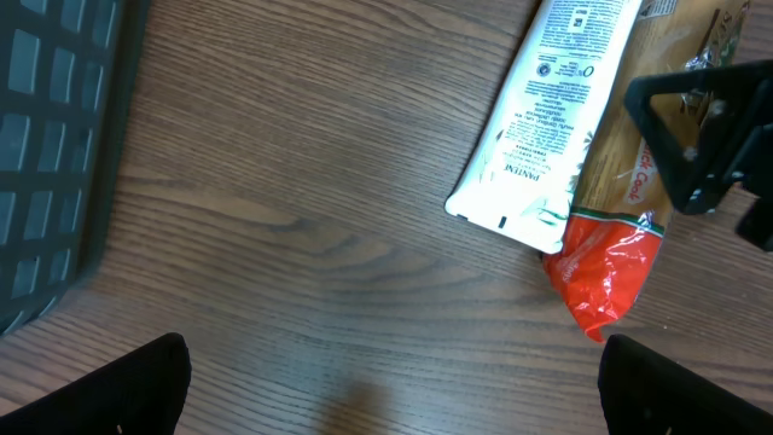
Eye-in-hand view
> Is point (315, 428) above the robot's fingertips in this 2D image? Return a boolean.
False
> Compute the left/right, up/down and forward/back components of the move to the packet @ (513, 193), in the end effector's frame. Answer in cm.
Right by 7.8 centimetres; down by 2.1 centimetres; forward by 15.4 centimetres
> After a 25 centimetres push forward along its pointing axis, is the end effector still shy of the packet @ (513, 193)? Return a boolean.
False
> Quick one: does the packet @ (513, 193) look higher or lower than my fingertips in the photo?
Higher
